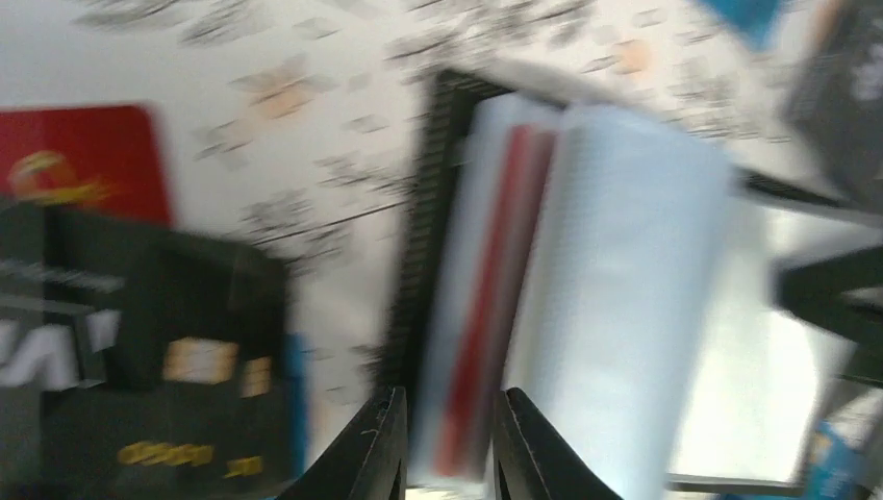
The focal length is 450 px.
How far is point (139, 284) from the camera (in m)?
0.091
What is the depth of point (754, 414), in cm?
14.5
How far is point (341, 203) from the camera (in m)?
0.106
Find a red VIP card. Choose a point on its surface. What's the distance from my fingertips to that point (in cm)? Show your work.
Where the fingertips would meet: pixel (452, 411), depth ≈ 9.5 cm
Red VIP card: pixel (78, 153), depth ≈ 8.9 cm
Ahead = object depth - fingertip depth = 8.9 - 9.5 = -0.6 cm
Right of the fingertips ≈ -7.5 cm
Down from the fingertips ≈ -5.3 cm
Total distance = √(ahead² + right² + down²) = √((-0.6)² + (-7.5)² + (-5.3)²) = 9.2 cm
